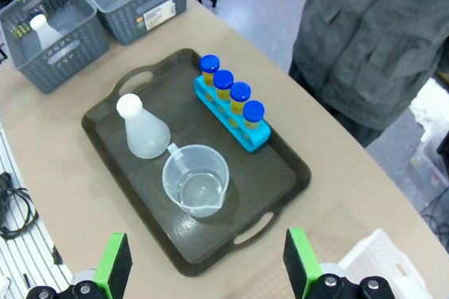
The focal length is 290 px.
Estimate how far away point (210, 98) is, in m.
0.545
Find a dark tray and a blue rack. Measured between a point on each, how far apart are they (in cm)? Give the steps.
Dark tray: at (268, 177), depth ≈ 51.9 cm
Blue rack: at (252, 139), depth ≈ 48.7 cm
Offset across the image ≈ 7.6 cm
Depth offset = 51.9 - 48.7 = 3.2 cm
Distance = √(offset across the image² + depth offset²) = √(7.6² + 3.2²) = 8.2 cm
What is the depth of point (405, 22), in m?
0.379
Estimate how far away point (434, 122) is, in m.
1.380
